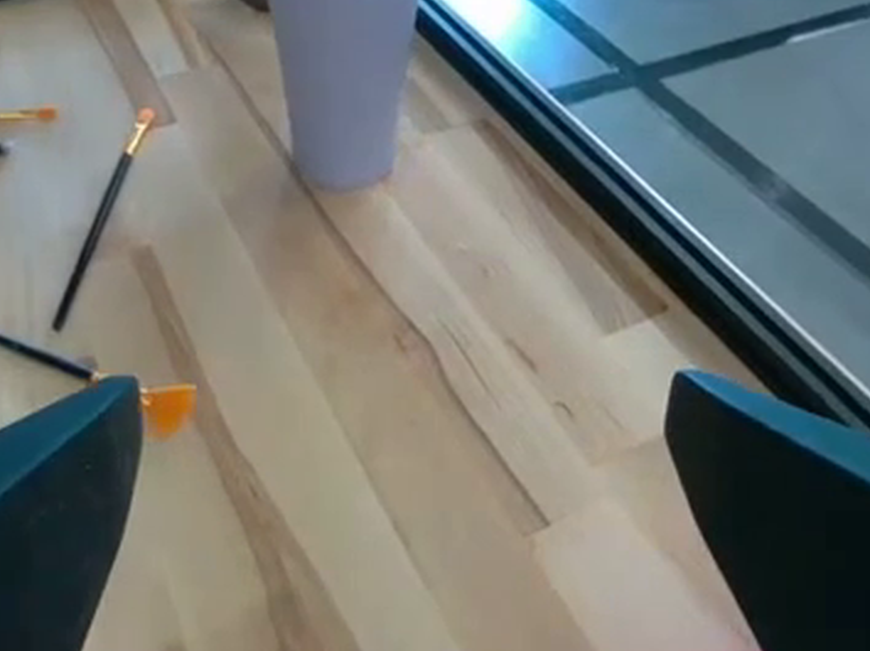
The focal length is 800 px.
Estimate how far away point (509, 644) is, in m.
0.286
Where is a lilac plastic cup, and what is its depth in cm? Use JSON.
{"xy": [345, 13], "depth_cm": 36.4}
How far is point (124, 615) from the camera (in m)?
0.292
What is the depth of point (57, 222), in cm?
43.3
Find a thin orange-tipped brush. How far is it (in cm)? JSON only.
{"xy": [40, 114], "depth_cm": 49.8}
